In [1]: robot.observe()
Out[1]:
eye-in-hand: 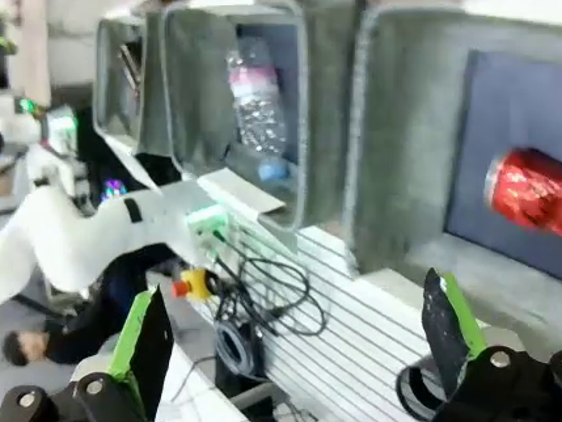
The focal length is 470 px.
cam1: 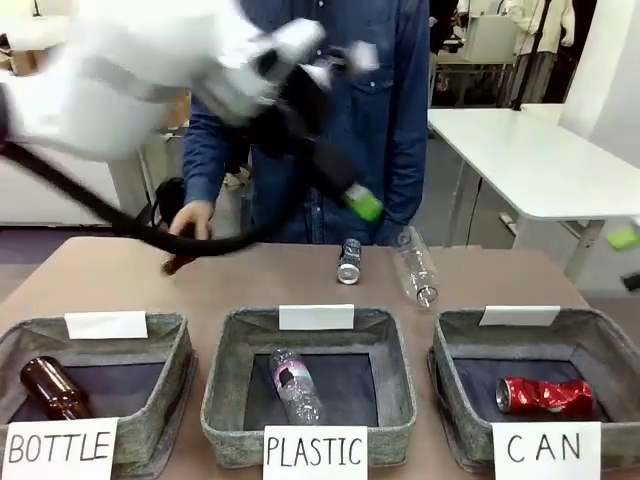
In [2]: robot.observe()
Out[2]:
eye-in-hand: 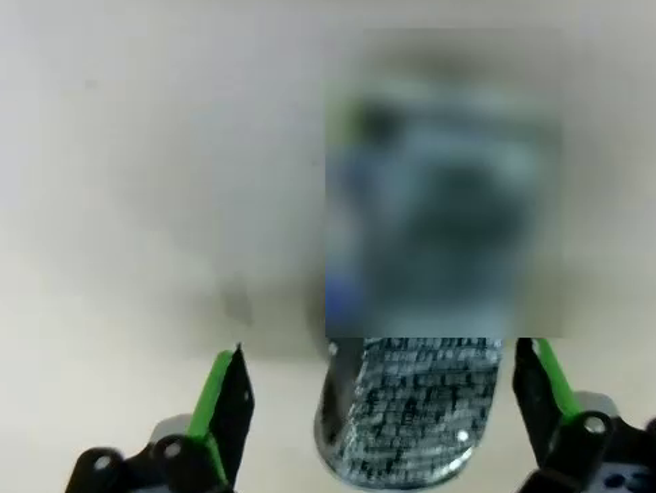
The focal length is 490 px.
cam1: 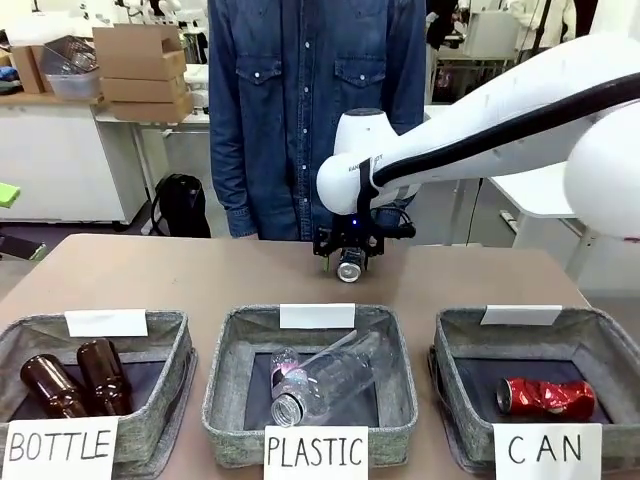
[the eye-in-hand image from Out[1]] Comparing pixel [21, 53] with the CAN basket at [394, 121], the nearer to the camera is the CAN basket at [394, 121].
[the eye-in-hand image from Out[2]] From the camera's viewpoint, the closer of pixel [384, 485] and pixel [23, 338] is pixel [384, 485].
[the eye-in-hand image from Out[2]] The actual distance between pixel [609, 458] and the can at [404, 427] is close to 5.3 centimeters.
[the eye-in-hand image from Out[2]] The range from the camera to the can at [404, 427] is 12.2 centimeters.
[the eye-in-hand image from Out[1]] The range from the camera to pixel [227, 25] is 59.9 centimeters.
